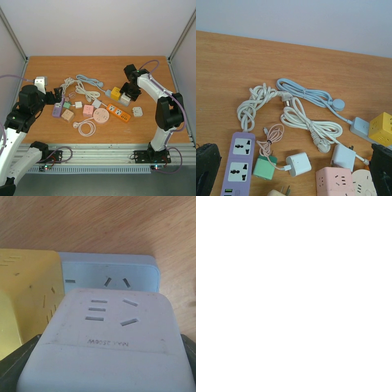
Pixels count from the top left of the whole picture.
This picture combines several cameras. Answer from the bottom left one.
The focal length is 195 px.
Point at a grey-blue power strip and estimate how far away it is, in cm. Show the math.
Position in the image: (113, 270)
Endpoints: (63, 272), (159, 271)
Size in the image = sqrt((159 - 63)**2 + (272 - 271)**2) = 96 px
Real size ~ 6.9 cm
Depth = focal length * real size / size in the image = 195 * 6.9 / 96 = 14.0 cm
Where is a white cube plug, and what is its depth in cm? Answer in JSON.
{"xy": [110, 341], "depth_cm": 7.1}
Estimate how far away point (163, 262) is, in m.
0.16
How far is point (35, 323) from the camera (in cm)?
10.6
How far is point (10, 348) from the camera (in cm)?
9.7
